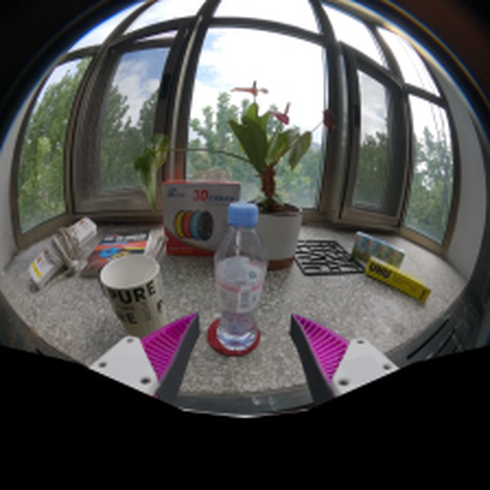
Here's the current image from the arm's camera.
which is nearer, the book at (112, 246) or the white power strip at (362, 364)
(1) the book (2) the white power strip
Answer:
2
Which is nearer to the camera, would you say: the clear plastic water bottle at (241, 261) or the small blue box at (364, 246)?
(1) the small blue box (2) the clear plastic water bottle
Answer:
2
